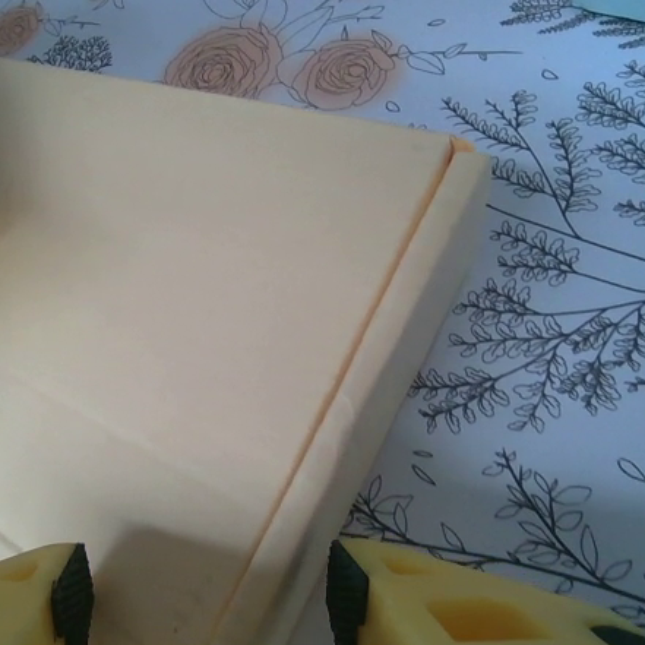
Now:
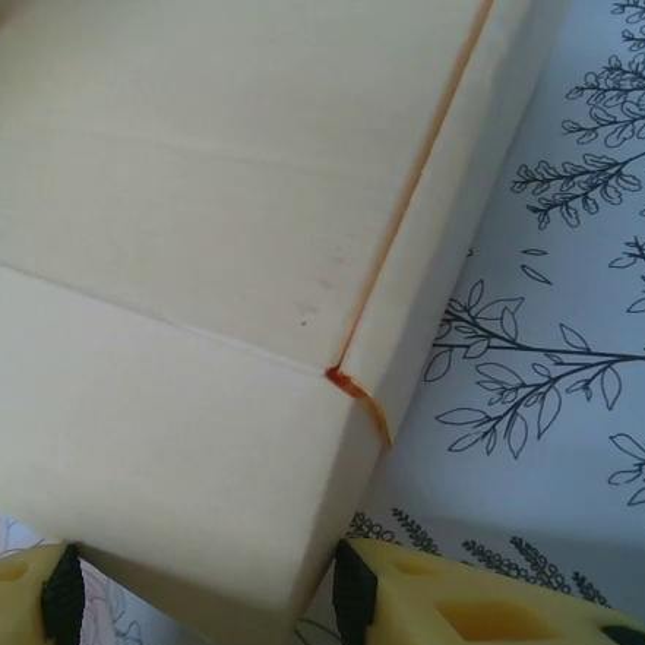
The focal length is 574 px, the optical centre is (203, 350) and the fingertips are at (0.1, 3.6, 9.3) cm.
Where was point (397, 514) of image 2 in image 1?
out of view
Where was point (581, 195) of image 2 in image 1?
[462, 404]
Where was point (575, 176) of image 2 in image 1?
[458, 386]
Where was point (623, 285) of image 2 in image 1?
[492, 492]
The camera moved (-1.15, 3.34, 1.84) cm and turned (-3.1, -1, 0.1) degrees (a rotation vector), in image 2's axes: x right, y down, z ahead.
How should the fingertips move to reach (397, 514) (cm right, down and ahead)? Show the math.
In image 1: out of view, so can't triangulate
Depth by eye ≈ 9.9 cm
Right of the camera = (x - centre x) * depth / focal length = (397 - 203) * 9.9 / 574 = 3.3 cm
Down from the camera = (y - centre y) * depth / focal length = (514 - 350) * 9.9 / 574 = 2.8 cm
Offset = (right, down, depth) - fingertips = (3.3, 2.8, 9.9) - (0.1, 3.6, 9.3) = (3.2, -0.8, 0.6) cm
Between the fingers? maybe
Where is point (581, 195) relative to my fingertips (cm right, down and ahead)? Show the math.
In image 1: (462, 404)
Lens distortion: small
With the camera's turn undone = (462, 404) rotated by (3.1, 1, -0.1) degrees = (473, 373)
Shift in y = 373 - 195 = 178 px
Pixels from centre = 373 - 350 = 23 px
Depth = (focal length * move down - pixels from centre * move ahead) / shift = (574 * 3.34 - 23 * 1.84) / 178 = (1917.16 - 42.32) / 178 = 1874.84 / 178 = 10.5 cm
Right of the camera = (x - centre x) * depth / focal length = (581 - 203) * 10.5 / 574 = 6.9 cm
Down from the camera = (y - centre y) * depth / focal length = (195 - 350) * 10.5 / 574 = -2.8 cm
Offset = (right, down, depth) - fingertips = (6.9, -2.8, 10.5) - (0.1, 3.6, 9.3) = (6.8, -6.4, 1.2) cm
Between the fingers? no
